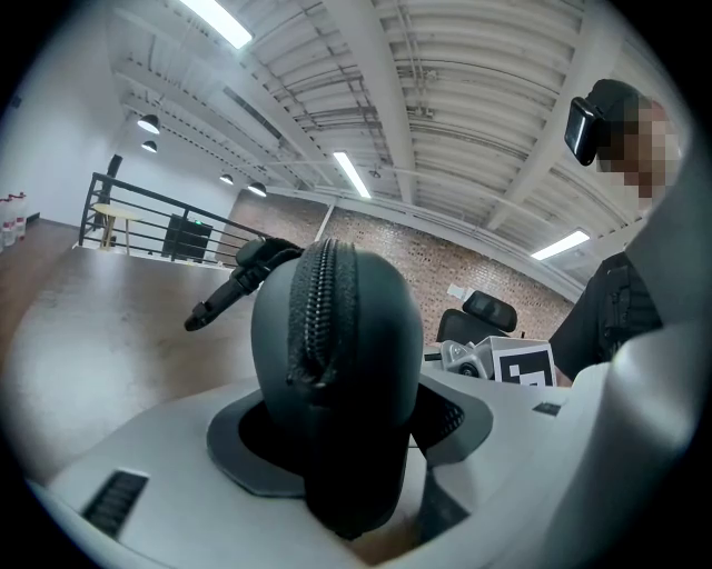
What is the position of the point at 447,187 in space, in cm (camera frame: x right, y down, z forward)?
(174.0, -162.9, 252.7)

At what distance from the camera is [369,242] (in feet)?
12.861

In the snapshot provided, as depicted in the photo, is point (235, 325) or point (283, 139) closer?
point (235, 325)

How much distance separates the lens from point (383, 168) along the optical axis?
7.432 ft

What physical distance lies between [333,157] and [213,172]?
185.18 inches

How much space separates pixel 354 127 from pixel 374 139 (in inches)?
14.29

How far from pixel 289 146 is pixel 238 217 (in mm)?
4279

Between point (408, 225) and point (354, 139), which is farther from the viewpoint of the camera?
point (408, 225)

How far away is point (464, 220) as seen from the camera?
3.050 meters

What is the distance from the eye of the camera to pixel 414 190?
290.8 centimetres

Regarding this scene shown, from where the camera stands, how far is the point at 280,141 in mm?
2682

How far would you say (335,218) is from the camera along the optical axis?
4.338m

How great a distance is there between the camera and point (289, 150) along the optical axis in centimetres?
307.9

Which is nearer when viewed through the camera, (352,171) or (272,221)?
(352,171)

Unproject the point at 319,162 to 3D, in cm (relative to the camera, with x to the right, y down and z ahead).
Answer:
(-59.1, -226.1, 286.8)

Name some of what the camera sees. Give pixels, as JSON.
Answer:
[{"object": "black railing", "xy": [135, 226]}, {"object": "black zippered glasses case", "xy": [333, 366]}]

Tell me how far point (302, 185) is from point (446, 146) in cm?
426.0

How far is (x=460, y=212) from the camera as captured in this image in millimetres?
3042
